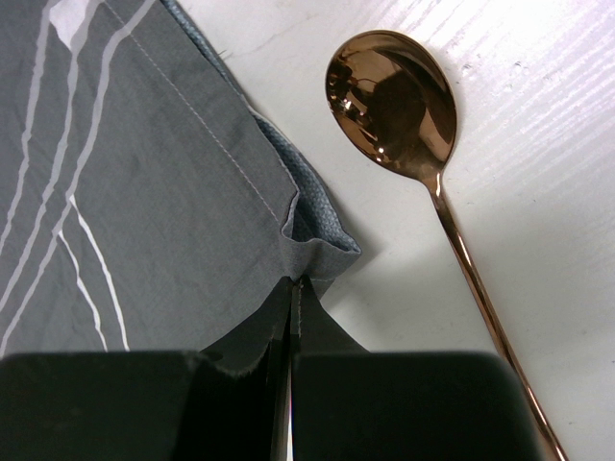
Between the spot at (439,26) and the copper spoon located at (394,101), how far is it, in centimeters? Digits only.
3.1
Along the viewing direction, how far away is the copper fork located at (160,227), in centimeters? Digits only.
Copper fork not visible.
